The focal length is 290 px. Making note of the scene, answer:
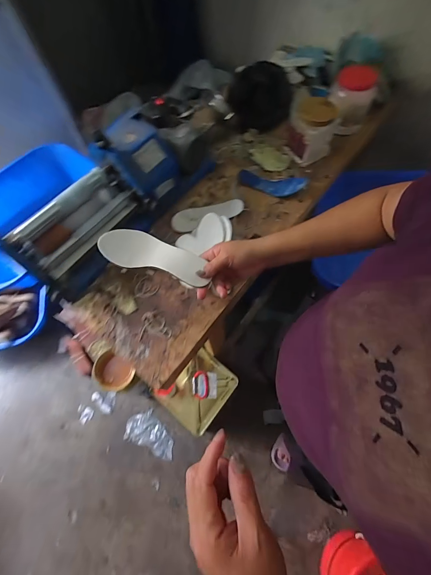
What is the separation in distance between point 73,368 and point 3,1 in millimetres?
1421

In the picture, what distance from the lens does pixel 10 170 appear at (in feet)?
3.87

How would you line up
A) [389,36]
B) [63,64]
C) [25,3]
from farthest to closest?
1. [63,64]
2. [25,3]
3. [389,36]

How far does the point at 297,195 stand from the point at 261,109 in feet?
1.28

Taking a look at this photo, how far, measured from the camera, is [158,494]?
1.23 meters

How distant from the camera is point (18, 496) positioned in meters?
1.28

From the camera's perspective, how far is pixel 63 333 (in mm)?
1516

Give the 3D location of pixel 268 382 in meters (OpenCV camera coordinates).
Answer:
(0.237, 0.413, 1.312)

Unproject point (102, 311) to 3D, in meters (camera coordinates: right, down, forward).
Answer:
(-0.318, 0.061, 0.823)

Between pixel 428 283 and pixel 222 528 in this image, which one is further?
pixel 222 528

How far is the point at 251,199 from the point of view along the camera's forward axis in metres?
0.94

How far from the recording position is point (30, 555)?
3.910 feet

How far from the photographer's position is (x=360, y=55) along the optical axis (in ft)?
3.62

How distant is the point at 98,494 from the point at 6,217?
1.23 metres

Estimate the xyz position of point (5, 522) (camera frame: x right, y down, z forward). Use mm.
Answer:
(-851, 943, 1253)

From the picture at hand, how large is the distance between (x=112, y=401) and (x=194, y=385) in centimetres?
54.0

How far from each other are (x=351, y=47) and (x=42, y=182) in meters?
1.43

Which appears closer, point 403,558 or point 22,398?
point 403,558

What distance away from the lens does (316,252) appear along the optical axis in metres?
0.48

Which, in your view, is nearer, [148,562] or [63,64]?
[148,562]

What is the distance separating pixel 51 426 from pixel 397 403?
1505 mm

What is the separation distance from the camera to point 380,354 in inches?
9.19

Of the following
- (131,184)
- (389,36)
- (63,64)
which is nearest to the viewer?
(131,184)
